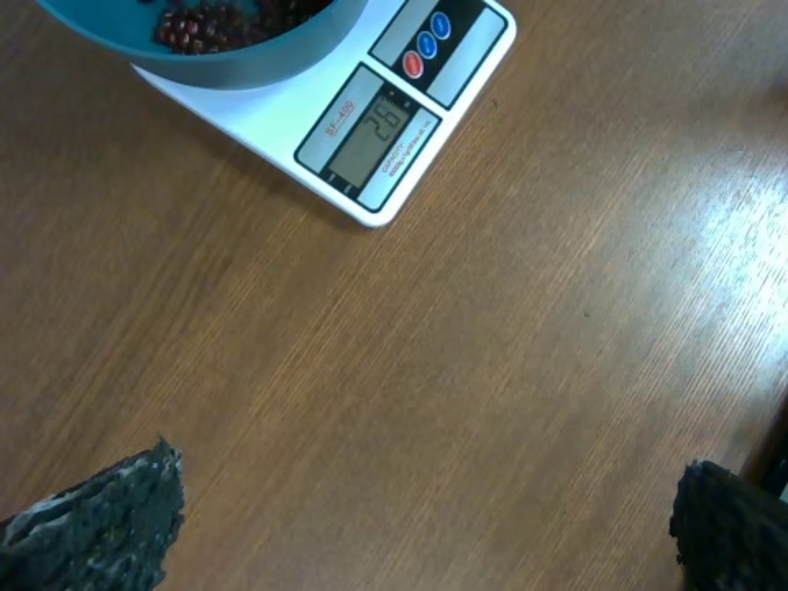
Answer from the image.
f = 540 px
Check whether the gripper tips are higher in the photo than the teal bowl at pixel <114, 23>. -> no
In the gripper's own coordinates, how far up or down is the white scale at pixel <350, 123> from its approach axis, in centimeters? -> up: 2.8 centimetres
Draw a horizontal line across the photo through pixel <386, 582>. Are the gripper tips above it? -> yes
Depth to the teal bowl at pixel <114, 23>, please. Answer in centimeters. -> 25.7 centimetres
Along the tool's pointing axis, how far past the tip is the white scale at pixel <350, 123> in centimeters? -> 23.6 centimetres
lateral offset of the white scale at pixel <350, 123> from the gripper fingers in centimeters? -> left: 4.8 centimetres
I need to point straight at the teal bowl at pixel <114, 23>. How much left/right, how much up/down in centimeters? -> left: 15.7 centimetres; up: 7.8 centimetres
